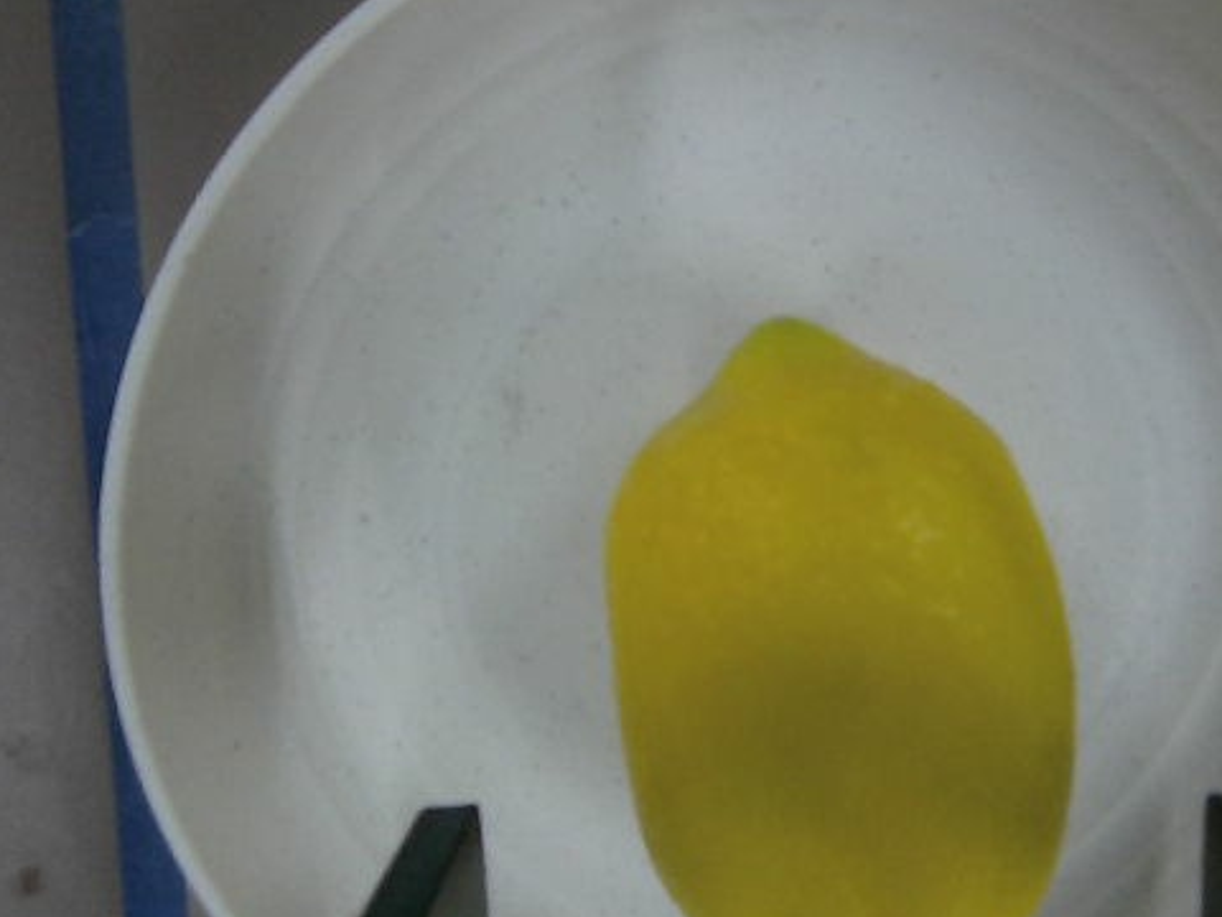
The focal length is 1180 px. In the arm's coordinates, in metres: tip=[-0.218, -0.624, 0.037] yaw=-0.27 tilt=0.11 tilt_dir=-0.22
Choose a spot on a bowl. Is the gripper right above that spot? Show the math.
Bowl: pixel (910, 95)
Going straight down, the gripper lands at: (835, 826)
Offset right in the image ≈ 0.018 m
Offset up in the image ≈ 0.100 m
Image right, in the arm's axes = (cos(yaw), sin(yaw)) = (cos(-0.27), sin(-0.27)) = (0.964, -0.267)
Image up, in the arm's axes = (-sin(yaw), cos(yaw)) = (0.267, 0.964)
Move = offset right · image right + offset up · image up = 0.018 · (0.964, -0.267) + 0.100 · (0.267, 0.964) = (0.044, 0.092) m
Goal = tip + move = (-0.218, -0.624) + (0.044, 0.092) = (-0.174, -0.532) m
Length of the move = √(0.044² + 0.092²) = 0.102 m
Lined up (within 0.02 m)? 0.102 ≥ 0.02, so no
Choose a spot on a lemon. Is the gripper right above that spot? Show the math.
Lemon: pixel (841, 648)
Going straight down, the gripper lands at: (835, 826)
Offset right in the image ≈ -0.004 m
Offset up in the image ≈ 0.033 m
Image right, in the arm's axes = (cos(yaw), sin(yaw)) = (cos(-0.27), sin(-0.27)) = (0.964, -0.267)
Image up, in the arm's axes = (-sin(yaw), cos(yaw)) = (0.267, 0.964)
Move = offset right · image right + offset up · image up = -0.004 · (0.964, -0.267) + 0.033 · (0.267, 0.964) = (0.005, 0.033) m
Goal = tip + move = (-0.218, -0.624) + (0.005, 0.033) = (-0.213, -0.591) m
Length of the move = √(0.005² + 0.033²) = 0.033 m
Lined up (within 0.02 m)? 0.033 ≥ 0.02, so no
